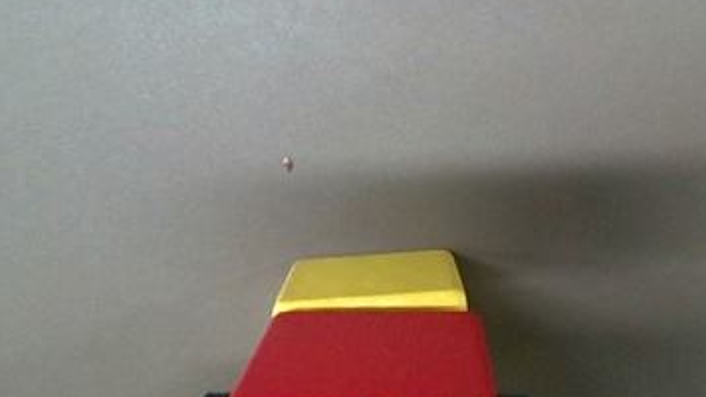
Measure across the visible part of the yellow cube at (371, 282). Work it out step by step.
Actual size ≈ 4.9 cm
Endpoints: (281, 285), (460, 280)
Size in the image = √((460 - 281)² + (285 - 280)²) = 179 px
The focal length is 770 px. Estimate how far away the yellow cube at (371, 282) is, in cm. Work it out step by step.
Depth = focal length · actual size / size in the image = 770 · 4.9 / 179 = 21.1 cm
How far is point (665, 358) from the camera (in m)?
0.247
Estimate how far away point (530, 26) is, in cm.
23.6
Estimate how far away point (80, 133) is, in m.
0.235
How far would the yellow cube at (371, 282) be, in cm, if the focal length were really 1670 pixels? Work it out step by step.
Depth = focal length · actual size / size in the image = 1670 · 4.9 / 179 = 45.7 cm
